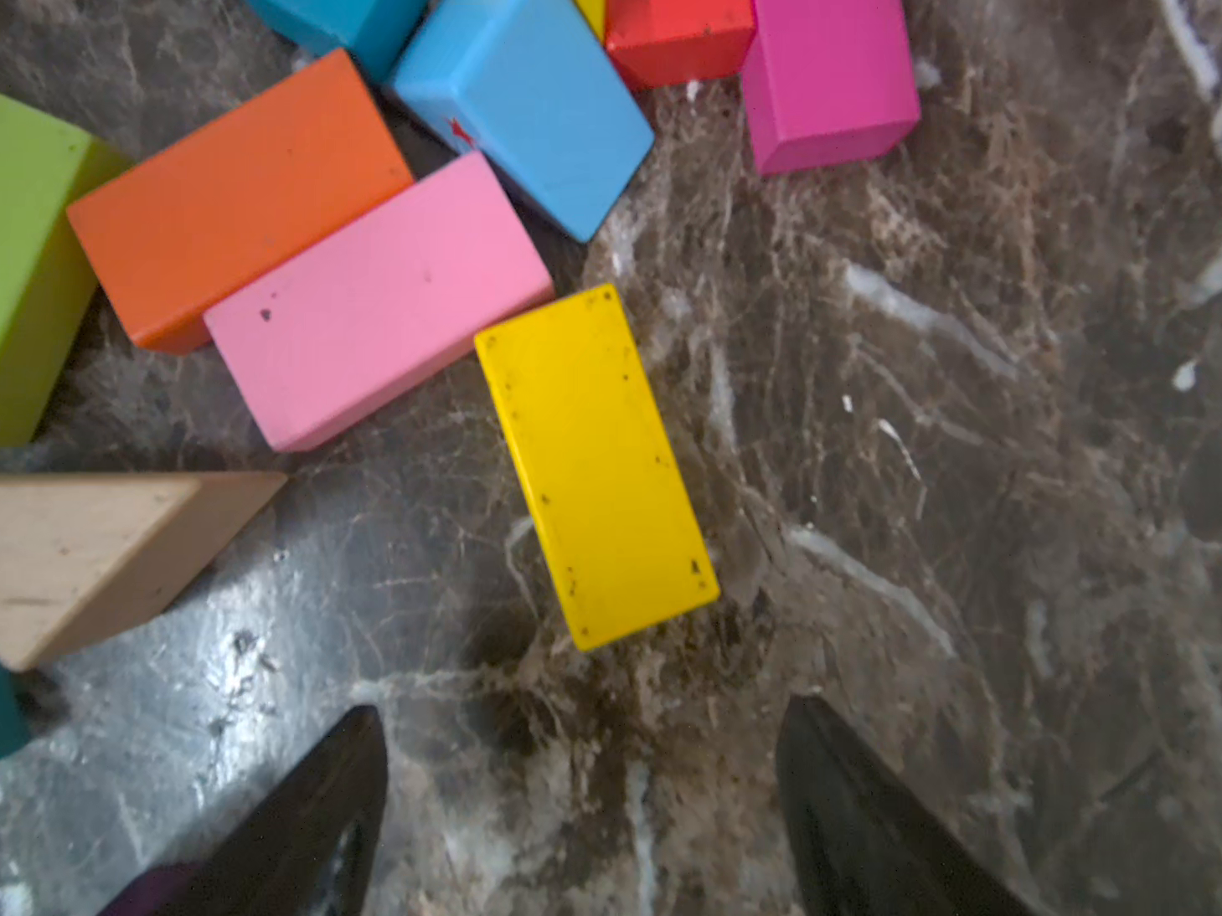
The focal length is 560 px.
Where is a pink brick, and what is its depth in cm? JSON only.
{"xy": [377, 302], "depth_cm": 10.6}
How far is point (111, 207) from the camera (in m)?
0.11
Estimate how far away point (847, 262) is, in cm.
12.2
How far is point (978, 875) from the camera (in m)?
0.06
